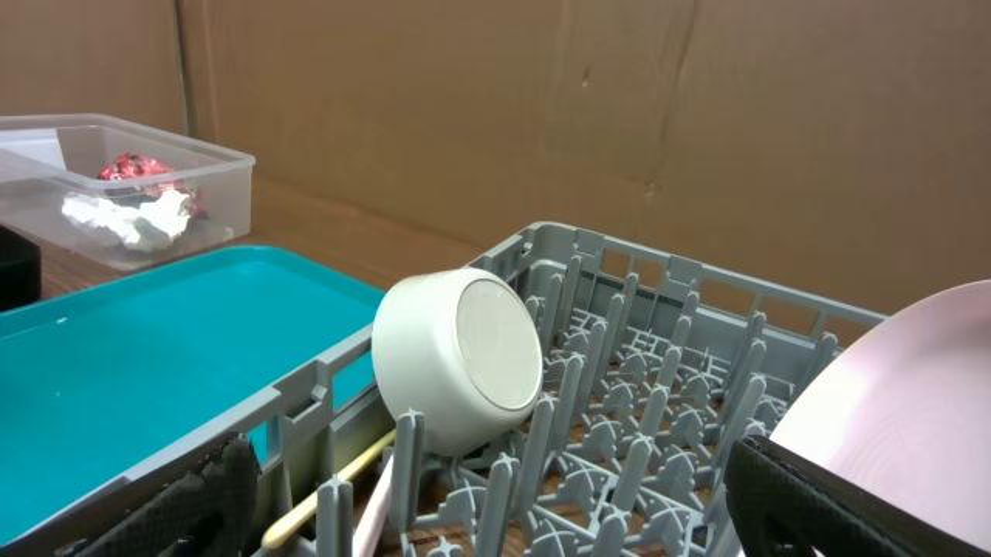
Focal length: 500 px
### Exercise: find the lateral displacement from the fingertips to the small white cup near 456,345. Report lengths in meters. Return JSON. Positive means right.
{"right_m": -0.020}

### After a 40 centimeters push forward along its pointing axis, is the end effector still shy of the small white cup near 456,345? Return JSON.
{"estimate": false}

